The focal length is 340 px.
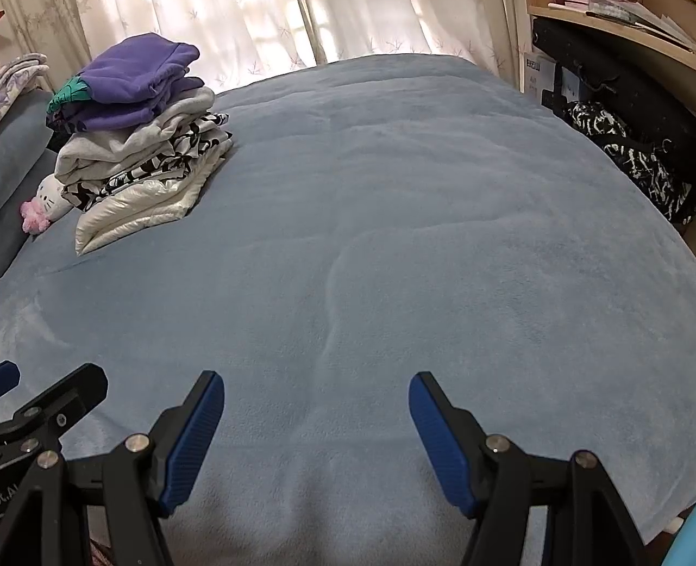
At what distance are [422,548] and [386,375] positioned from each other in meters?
0.140

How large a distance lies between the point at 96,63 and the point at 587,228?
2.741ft

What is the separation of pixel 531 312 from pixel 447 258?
4.21 inches

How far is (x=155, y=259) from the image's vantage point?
434 millimetres

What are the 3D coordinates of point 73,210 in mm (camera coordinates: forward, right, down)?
(678, -755, -209)

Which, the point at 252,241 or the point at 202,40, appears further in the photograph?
the point at 202,40

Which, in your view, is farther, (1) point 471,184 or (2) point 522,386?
(1) point 471,184

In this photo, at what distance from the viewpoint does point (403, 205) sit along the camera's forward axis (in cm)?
41.9

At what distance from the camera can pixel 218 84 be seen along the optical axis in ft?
3.922

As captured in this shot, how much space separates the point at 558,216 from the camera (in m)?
0.359

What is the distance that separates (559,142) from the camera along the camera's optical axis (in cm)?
49.1

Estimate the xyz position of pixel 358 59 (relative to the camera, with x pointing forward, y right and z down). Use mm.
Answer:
(1088, 61, -868)

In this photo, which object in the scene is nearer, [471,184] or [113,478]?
[113,478]

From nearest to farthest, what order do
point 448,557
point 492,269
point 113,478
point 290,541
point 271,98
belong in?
1. point 113,478
2. point 448,557
3. point 290,541
4. point 492,269
5. point 271,98

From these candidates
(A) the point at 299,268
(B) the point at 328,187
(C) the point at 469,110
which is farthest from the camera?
(C) the point at 469,110

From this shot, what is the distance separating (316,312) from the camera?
1.047ft

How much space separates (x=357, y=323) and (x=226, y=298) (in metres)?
0.153

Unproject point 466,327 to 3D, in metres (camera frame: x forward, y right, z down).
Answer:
(0.279, 0.105, 0.038)

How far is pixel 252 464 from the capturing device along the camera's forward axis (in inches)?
8.57

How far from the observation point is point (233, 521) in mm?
184

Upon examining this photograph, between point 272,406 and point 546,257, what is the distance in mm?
312

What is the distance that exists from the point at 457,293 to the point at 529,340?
0.274 ft

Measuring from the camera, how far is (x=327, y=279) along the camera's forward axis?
34.8 centimetres
